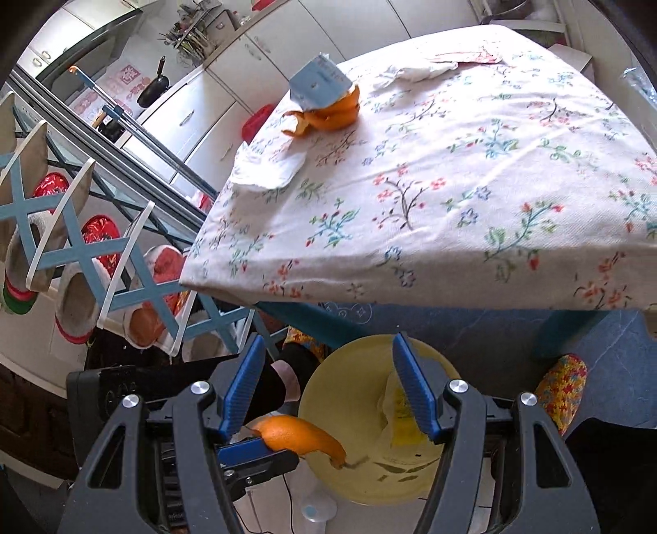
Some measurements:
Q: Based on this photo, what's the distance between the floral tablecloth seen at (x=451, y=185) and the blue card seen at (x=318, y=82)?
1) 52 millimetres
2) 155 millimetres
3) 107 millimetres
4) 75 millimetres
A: 2
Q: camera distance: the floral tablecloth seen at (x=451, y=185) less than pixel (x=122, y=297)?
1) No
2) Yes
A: 2
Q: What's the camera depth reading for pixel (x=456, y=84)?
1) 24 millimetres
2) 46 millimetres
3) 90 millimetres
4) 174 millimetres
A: 4
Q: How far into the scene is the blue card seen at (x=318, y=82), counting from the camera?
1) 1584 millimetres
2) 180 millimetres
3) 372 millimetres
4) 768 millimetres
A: 2
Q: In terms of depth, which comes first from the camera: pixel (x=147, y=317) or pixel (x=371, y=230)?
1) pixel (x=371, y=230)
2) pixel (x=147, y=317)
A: 1
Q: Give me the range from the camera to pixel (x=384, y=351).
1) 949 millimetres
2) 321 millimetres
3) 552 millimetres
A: 2
